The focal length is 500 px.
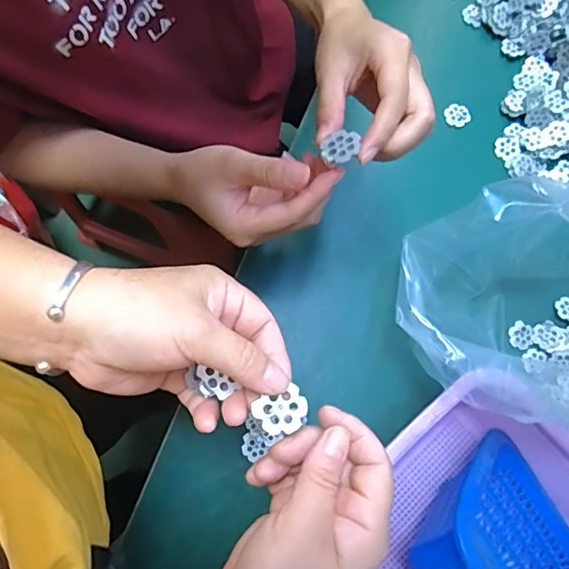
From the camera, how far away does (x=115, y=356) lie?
0.231 meters

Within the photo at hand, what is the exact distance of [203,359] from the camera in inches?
9.18

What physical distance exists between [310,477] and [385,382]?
9.85 inches

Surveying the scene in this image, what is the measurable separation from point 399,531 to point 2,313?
385 mm

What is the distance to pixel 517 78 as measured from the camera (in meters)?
0.538

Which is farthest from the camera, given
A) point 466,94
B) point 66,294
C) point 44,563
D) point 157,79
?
point 466,94

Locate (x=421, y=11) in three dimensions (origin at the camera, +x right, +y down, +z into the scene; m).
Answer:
(0.150, -0.300, 0.554)

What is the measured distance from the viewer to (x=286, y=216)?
322 millimetres

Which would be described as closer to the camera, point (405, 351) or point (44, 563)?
point (44, 563)

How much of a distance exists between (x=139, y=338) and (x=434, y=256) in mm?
302

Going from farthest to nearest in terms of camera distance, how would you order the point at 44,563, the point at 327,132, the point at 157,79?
the point at 157,79, the point at 327,132, the point at 44,563

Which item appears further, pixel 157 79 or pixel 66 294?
pixel 157 79

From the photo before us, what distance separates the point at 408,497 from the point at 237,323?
290mm

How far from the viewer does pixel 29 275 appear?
0.739 ft

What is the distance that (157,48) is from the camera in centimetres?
45.0

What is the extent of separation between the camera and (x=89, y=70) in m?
0.391

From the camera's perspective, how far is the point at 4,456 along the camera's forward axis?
243mm

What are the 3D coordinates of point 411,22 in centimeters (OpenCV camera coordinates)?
(13.9, -28.6, 55.1)

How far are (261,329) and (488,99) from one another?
415mm

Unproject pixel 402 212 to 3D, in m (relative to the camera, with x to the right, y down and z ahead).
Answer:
(0.119, -0.073, 0.509)

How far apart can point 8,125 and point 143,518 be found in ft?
1.151

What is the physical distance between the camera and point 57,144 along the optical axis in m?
0.425
